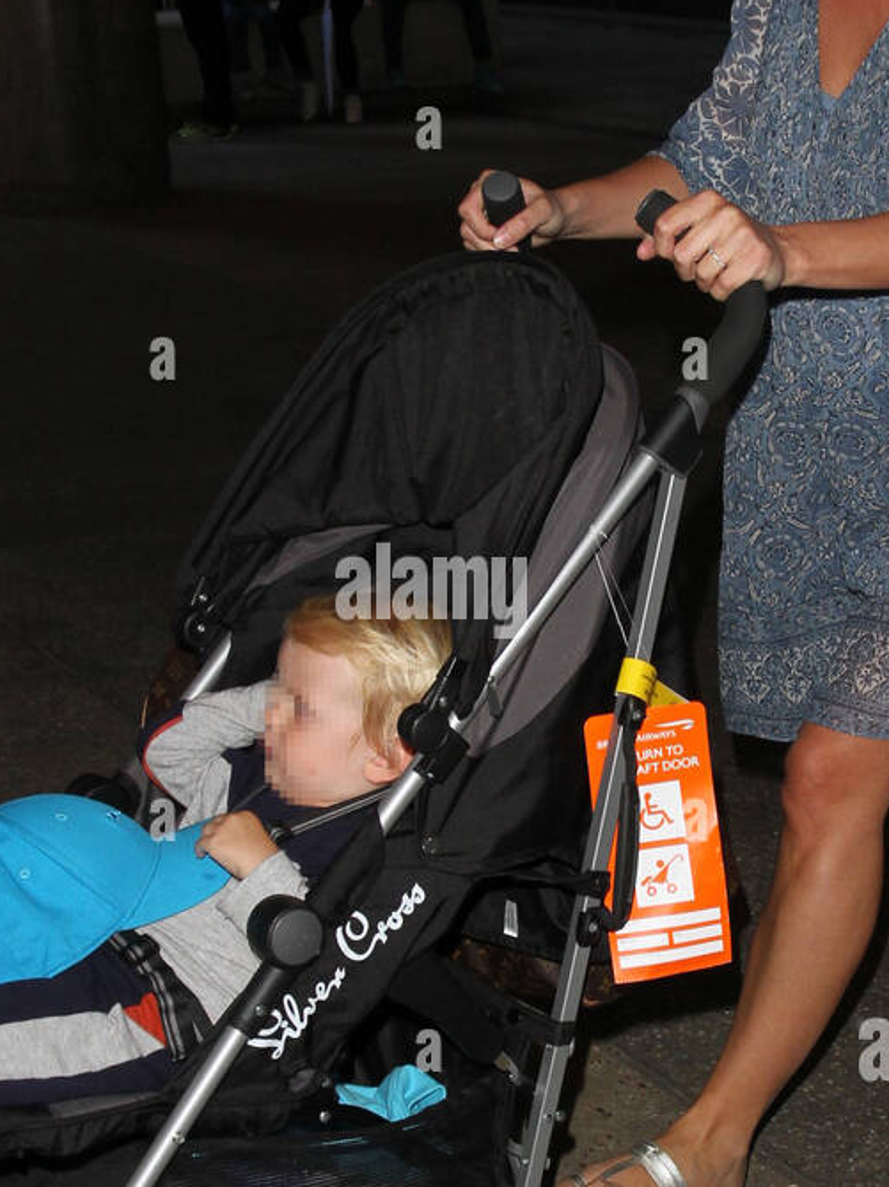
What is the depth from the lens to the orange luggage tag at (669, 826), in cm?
294.3
